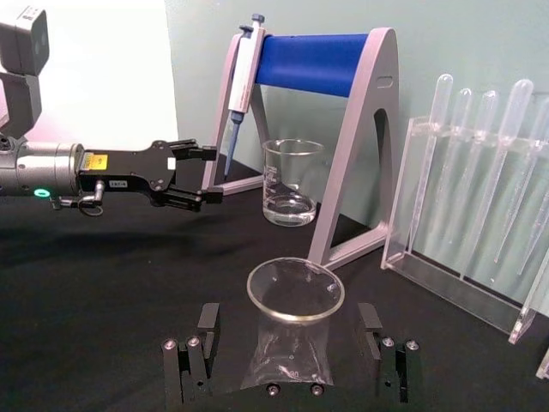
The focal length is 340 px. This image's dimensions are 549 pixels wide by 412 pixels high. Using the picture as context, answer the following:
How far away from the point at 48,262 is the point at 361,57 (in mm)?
439

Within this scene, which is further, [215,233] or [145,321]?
[215,233]

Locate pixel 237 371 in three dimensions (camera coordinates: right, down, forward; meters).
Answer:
(-0.030, 0.140, 0.285)

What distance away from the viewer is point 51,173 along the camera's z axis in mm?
330

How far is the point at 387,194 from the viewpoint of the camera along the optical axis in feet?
1.500

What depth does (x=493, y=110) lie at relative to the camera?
0.302 metres

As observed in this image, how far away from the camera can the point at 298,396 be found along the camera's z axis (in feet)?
0.325

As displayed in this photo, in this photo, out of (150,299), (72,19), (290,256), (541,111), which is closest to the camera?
(541,111)

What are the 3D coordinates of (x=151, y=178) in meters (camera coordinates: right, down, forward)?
(-0.127, -0.029, 0.355)

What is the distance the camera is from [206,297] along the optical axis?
1.207 ft

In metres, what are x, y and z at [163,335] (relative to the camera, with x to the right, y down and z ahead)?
(-0.103, 0.122, 0.317)

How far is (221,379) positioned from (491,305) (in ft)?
0.944

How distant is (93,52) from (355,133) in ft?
2.662

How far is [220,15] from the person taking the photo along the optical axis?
2.364 feet

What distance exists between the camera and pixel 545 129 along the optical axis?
0.927 ft

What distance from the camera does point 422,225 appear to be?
1.463 ft

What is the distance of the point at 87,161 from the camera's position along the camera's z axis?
1.154 ft

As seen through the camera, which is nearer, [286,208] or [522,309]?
[522,309]

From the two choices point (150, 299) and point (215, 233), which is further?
point (215, 233)

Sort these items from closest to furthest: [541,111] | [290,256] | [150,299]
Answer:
[541,111] → [150,299] → [290,256]

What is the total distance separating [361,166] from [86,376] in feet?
1.386

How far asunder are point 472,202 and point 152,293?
37.5cm

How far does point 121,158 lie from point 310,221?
11.22 inches
